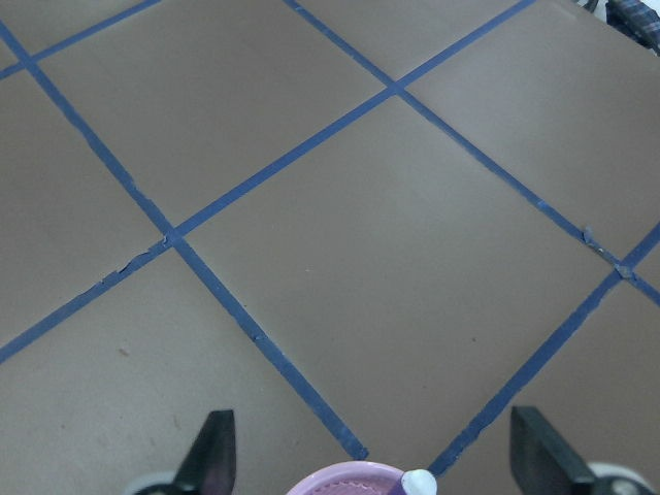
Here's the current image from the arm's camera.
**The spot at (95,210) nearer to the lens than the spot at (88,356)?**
nope

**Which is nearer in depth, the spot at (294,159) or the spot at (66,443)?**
the spot at (66,443)

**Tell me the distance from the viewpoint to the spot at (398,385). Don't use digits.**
thirty-two centimetres

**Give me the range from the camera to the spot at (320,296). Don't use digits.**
thirty-five centimetres

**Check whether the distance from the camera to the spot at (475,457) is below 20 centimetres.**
nope

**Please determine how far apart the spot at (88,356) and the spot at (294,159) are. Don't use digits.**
twenty-one centimetres

